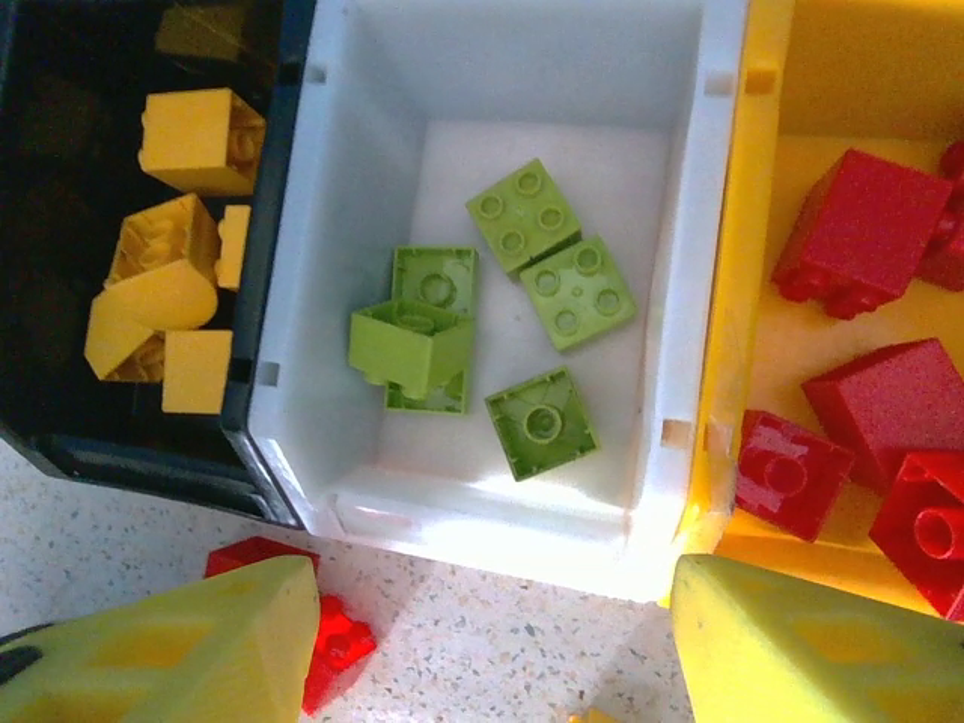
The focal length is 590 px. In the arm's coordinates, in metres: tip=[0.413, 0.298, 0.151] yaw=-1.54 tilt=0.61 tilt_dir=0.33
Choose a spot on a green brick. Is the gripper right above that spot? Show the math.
Green brick: pixel (577, 289)
Where the gripper would land: (554, 511)
Offset right in the image ≈ 0.009 m
Offset up in the image ≈ 0.075 m
Image right, in the arm's axes = (cos(yaw), sin(yaw)) = (cos(-1.54), sin(-1.54)) = (0.031, -1.000)
Image up, in the arm's axes = (-sin(yaw), cos(yaw)) = (1.000, 0.031)
Move = offset right * image right + offset up * image up = 0.009 * (0.031, -1.000) + 0.075 * (1.000, 0.031) = (0.075, -0.007) m
Target = tip + move = (0.413, 0.298) + (0.075, -0.007) = (0.488, 0.291) m
Distance to move = sqrt(0.075^2 + (-0.007)^2) = 0.075 m
Lined up (within 0.02 m)? 0.075 >= 0.02, so no
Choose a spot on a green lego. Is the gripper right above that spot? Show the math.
Green lego: pixel (544, 428)
Where the gripper would land: (554, 511)
Offset right in the image ≈ -0.004 m
Offset up in the image ≈ 0.027 m
Image right, in the arm's axes = (cos(yaw), sin(yaw)) = (cos(-1.54), sin(-1.54)) = (0.031, -1.000)
Image up, in the arm's axes = (-sin(yaw), cos(yaw)) = (1.000, 0.031)
Move = offset right * image right + offset up * image up = -0.004 * (0.031, -1.000) + 0.027 * (1.000, 0.031) = (0.027, 0.005) m
Target = tip + move = (0.413, 0.298) + (0.027, 0.005) = (0.440, 0.303) m
Distance to move = sqrt(0.027^2 + 0.005^2) = 0.027 m
Lined up (within 0.02 m)? 0.027 >= 0.02, so no
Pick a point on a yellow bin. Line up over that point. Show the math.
Yellow bin: pixel (841, 74)
Where the gripper would land: (554, 511)
Offset right in the image ≈ 0.090 m
Offset up in the image ≈ 0.129 m
Image right, in the arm's axes = (cos(yaw), sin(yaw)) = (cos(-1.54), sin(-1.54)) = (0.031, -1.000)
Image up, in the arm's axes = (-sin(yaw), cos(yaw)) = (1.000, 0.031)
Move = offset right * image right + offset up * image up = 0.090 * (0.031, -1.000) + 0.129 * (1.000, 0.031) = (0.132, -0.086) m
Target = tip + move = (0.413, 0.298) + (0.132, -0.086) = (0.545, 0.212) m
Distance to move = sqrt(0.132^2 + (-0.086)^2) = 0.158 m
Lined up before the move (within 0.02 m)? 0.158 >= 0.02, so no
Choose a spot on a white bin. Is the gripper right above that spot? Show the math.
White bin: pixel (430, 97)
Where the gripper would land: (554, 511)
Offset right in the image ≈ -0.044 m
Offset up in the image ≈ 0.153 m
Image right, in the arm's axes = (cos(yaw), sin(yaw)) = (cos(-1.54), sin(-1.54)) = (0.031, -1.000)
Image up, in the arm's axes = (-sin(yaw), cos(yaw)) = (1.000, 0.031)
Move = offset right * image right + offset up * image up = -0.044 * (0.031, -1.000) + 0.153 * (1.000, 0.031) = (0.152, 0.049) m
Target = tip + move = (0.413, 0.298) + (0.152, 0.049) = (0.565, 0.347) m
Distance to move = sqrt(0.152^2 + 0.049^2) = 0.160 m
Lined up (within 0.02 m)? 0.160 >= 0.02, so no
